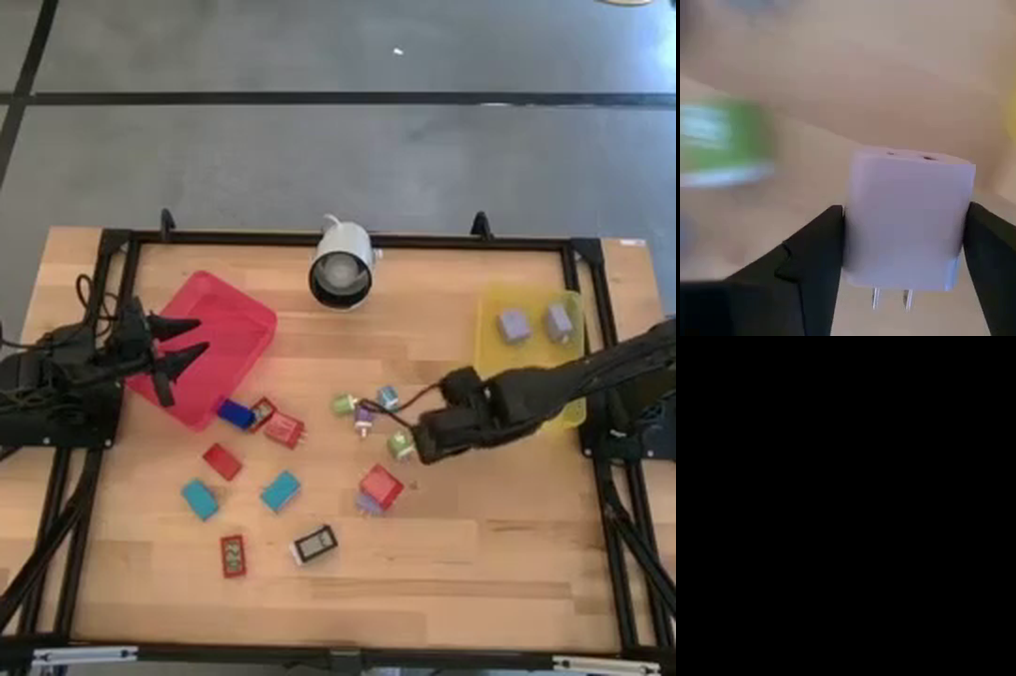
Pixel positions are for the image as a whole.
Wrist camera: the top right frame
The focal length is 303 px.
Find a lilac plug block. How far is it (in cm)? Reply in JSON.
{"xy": [907, 229], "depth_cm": 9.3}
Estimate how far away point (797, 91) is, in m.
0.161
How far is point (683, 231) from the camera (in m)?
0.177
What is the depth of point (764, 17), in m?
0.156
